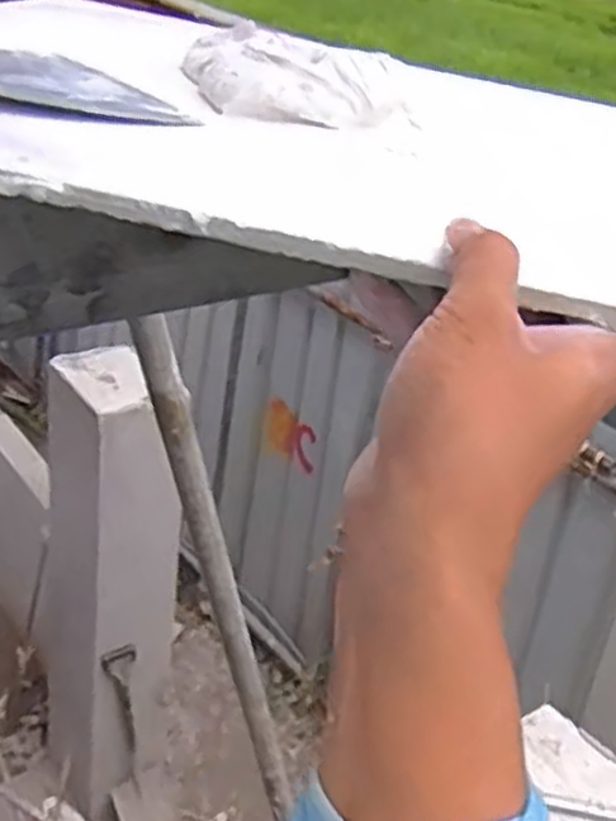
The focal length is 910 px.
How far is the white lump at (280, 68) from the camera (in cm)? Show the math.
Opposite edges: (182, 67), (401, 100)
True size ≈ 12.2 cm
Apparent size = sqrt((401 - 182)^2 + (100 - 67)^2) = 221 px
Depth = focal length * true size / apparent size = 910 * 12.2 / 221 = 50.2 cm
